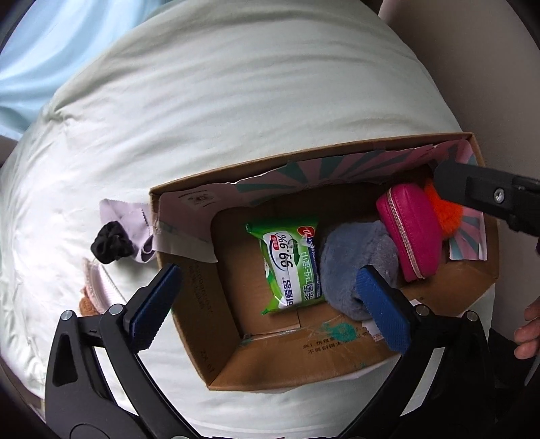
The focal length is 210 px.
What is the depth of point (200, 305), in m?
0.157
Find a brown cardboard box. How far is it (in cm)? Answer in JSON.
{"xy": [237, 348], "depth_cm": 18.2}
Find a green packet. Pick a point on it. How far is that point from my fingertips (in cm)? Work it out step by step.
Where the fingertips would meet: at (269, 262), depth ~ 13.1 cm
Green packet: at (286, 241), depth ~ 17.9 cm
Ahead = object depth - fingertip depth = 17.9 - 13.1 = 4.8 cm
Right of the fingertips ~ 1.4 cm
Down from the fingertips ~ -0.6 cm
Total distance = sqrt(ahead**2 + right**2 + down**2) = sqrt(4.8**2 + 1.4**2 + (-0.6)**2) = 5.0 cm
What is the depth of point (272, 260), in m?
0.176
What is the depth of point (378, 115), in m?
0.233
